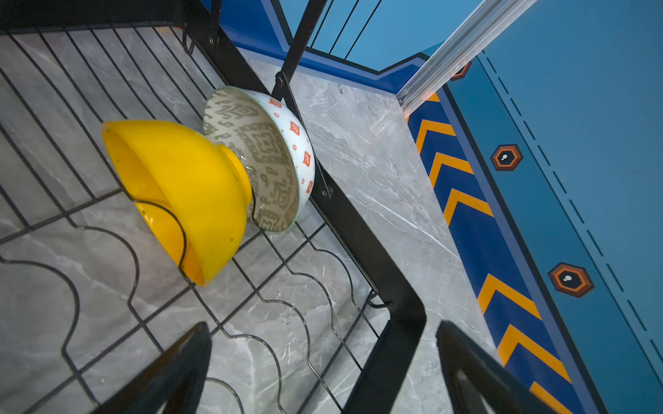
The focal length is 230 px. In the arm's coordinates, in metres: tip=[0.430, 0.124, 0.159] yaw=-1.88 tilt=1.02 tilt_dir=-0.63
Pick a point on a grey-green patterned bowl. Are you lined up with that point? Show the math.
Grey-green patterned bowl: at (275, 157)
Where the gripper would land if lowered vertically: (252, 332)
Offset right in the image ≈ -0.008 m, ignoring height (the point only appears right of the landing spot because of the viewpoint)
Offset up in the image ≈ 0.152 m
Image right, in the arm's axes = (cos(yaw), sin(yaw)) = (cos(-1.88), sin(-1.88)) = (-0.304, -0.953)
Image up, in the arm's axes = (-sin(yaw), cos(yaw)) = (0.953, -0.304)
Move = offset right × image right + offset up × image up = -0.008 × (-0.304, -0.953) + 0.152 × (0.953, -0.304) = (0.147, -0.039) m
Target = tip + move = (0.430, 0.124) + (0.147, -0.039) = (0.577, 0.085) m
Length of the move = √(0.147² + (-0.039)²) = 0.152 m
Lined up (within 0.02 m)? 0.152 ≥ 0.02, so no
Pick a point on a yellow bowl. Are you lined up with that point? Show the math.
Yellow bowl: at (180, 186)
Where the gripper would land if lowered vertically: (252, 332)
Offset right in the image ≈ -0.070 m
Offset up in the image ≈ 0.063 m
Image right, in the arm's axes = (cos(yaw), sin(yaw)) = (cos(-1.88), sin(-1.88)) = (-0.304, -0.953)
Image up, in the arm's axes = (-sin(yaw), cos(yaw)) = (0.953, -0.304)
Move = offset right × image right + offset up × image up = -0.070 × (-0.304, -0.953) + 0.063 × (0.953, -0.304) = (0.081, 0.048) m
Target = tip + move = (0.430, 0.124) + (0.081, 0.048) = (0.511, 0.172) m
Length of the move = √(0.081² + 0.048²) = 0.094 m
Lined up (within 0.02 m)? 0.094 ≥ 0.02, so no
